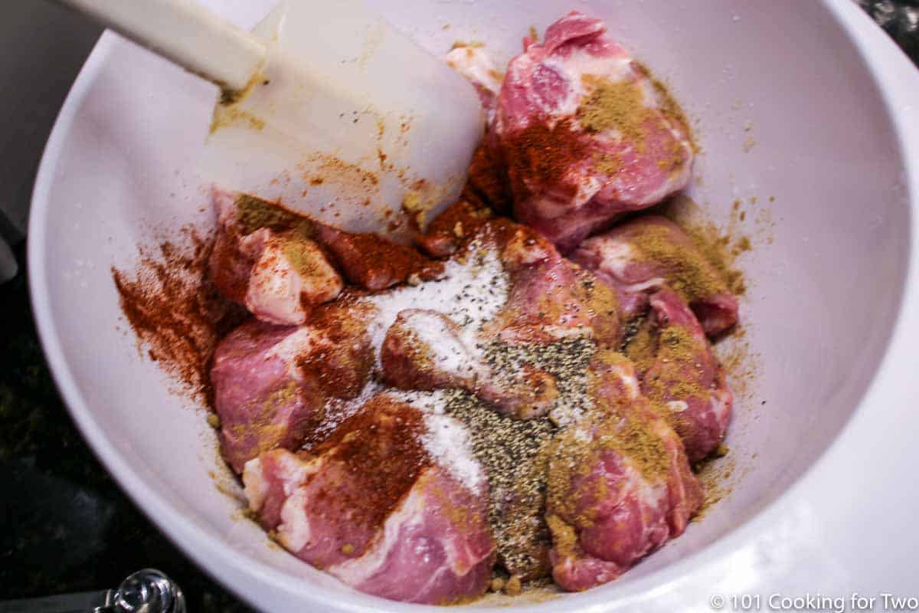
<question>From this vantage point, how far off is pixel (345, 319)? Reply in plain English.</question>
<answer>I'd say 35.2 centimetres.</answer>
<question>From this vantage point, how far off is the pork butt piece at pixel (381, 508)? Reply in plain English.</question>
<answer>I'd say 30.7 centimetres.</answer>
<question>From this vantage point, how far off is pixel (804, 517)? Reply in plain English.</question>
<answer>I'd say 26.6 centimetres.</answer>
<question>From this vantage point, how far off is pixel (48, 225)? Reply in plain English.</question>
<answer>I'd say 29.9 centimetres.</answer>
<question>From this vantage point, how far off is pixel (515, 239)? Reply in plain English.</question>
<answer>I'd say 36.6 centimetres.</answer>
<question>Q: distance between the pork butt piece at pixel (381, 508) and pixel (804, 517)? Reply in plain English.</question>
<answer>It's about 13.5 centimetres.</answer>
<question>What's the as-the-crow-flies distance from pixel (48, 225) to pixel (345, 319)? Reply in plain English.</question>
<answer>Close to 11.1 centimetres.</answer>
